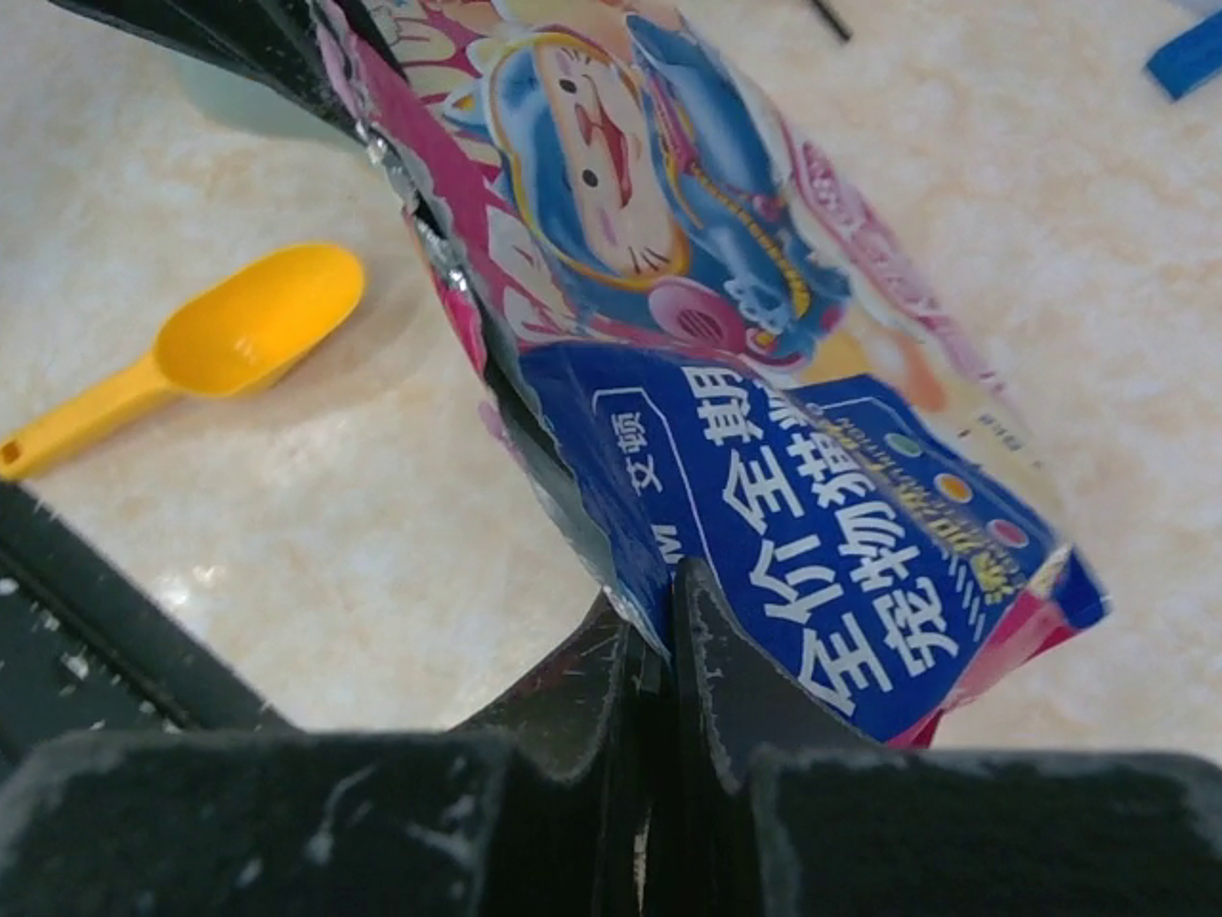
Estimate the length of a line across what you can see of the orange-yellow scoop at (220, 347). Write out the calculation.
Physical size: about 22.8 cm
Opposite edges: (3, 478), (360, 264)
Size in the image = sqrt((360 - 3)^2 + (478 - 264)^2) = 416 px
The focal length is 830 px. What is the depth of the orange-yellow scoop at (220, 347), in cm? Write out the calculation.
Distance = focal length * physical size / size in the image = 830 * 22.8 / 416 = 45.5 cm
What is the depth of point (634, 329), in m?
0.206
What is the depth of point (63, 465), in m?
0.468
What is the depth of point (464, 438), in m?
0.476
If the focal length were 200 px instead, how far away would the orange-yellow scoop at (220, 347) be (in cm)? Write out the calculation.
Distance = focal length * physical size / size in the image = 200 * 22.8 / 416 = 11.0 cm
